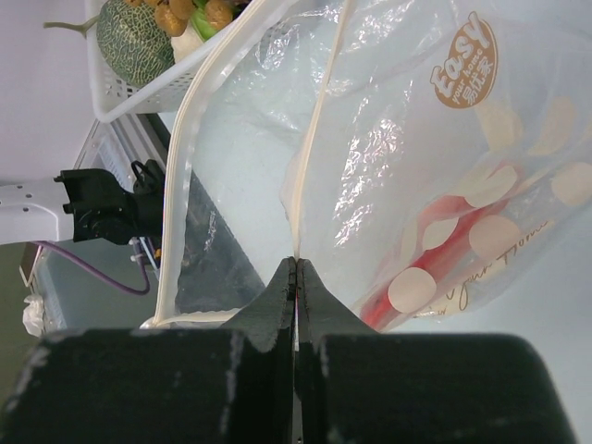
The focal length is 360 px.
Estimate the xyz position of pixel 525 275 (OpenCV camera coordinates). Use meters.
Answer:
(0.177, 0.040, 0.281)

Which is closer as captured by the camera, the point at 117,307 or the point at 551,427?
the point at 551,427

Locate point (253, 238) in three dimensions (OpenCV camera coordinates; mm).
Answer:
(-57, 17, 447)

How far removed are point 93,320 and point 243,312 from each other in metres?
0.750

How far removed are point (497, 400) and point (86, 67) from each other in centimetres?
76.7

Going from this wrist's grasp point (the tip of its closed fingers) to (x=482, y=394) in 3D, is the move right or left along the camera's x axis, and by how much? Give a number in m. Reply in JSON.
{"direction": "right", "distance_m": 0.017}

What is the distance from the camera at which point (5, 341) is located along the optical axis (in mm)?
1040

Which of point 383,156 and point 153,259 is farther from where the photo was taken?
point 153,259

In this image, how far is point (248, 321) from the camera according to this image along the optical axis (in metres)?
0.084

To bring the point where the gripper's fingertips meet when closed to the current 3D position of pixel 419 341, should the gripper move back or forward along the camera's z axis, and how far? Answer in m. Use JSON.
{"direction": "back", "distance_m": 0.115}

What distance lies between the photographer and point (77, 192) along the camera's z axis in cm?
43.9

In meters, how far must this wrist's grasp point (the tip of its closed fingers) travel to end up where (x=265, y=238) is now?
0.291

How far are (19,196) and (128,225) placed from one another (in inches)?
4.66

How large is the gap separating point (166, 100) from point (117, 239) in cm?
20.0

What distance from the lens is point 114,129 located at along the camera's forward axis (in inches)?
26.48

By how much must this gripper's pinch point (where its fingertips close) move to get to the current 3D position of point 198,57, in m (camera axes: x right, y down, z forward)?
(-0.105, -0.191, 0.226)

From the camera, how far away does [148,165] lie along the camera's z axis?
0.578 metres

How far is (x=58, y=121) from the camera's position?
26.38 inches

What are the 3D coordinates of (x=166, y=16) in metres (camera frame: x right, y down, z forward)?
(-0.136, -0.211, 0.361)

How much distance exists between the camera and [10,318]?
102.5 cm

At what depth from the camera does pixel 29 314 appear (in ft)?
2.773

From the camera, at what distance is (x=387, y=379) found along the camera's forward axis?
0.105ft

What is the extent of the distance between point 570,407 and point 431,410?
0.319m

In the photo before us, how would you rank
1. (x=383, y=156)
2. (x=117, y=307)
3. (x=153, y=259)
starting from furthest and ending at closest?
(x=117, y=307) → (x=153, y=259) → (x=383, y=156)

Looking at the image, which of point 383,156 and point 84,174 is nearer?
point 383,156

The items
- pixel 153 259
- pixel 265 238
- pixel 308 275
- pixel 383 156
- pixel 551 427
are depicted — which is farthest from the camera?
pixel 153 259

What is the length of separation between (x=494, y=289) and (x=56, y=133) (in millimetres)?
771
